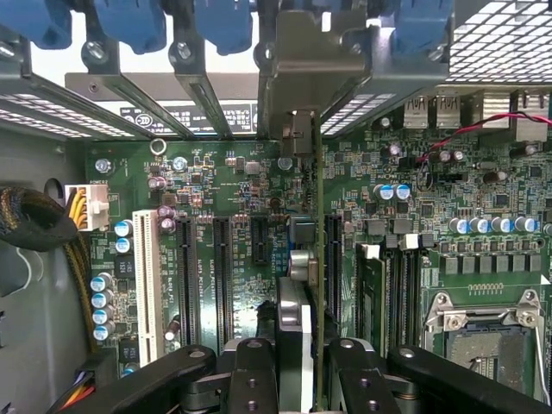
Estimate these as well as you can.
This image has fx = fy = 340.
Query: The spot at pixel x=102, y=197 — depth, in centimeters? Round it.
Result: That's 18cm.
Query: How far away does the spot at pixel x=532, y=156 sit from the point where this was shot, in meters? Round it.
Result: Looks like 0.20m.
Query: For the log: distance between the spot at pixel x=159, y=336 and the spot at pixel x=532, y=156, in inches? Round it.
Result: Straight line: 9in.
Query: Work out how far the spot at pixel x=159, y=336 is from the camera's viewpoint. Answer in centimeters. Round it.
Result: The camera is 19cm from the spot at pixel x=159, y=336.
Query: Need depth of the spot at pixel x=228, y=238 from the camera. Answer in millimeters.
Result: Somewhere near 190mm.
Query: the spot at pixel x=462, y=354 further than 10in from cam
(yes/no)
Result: No.
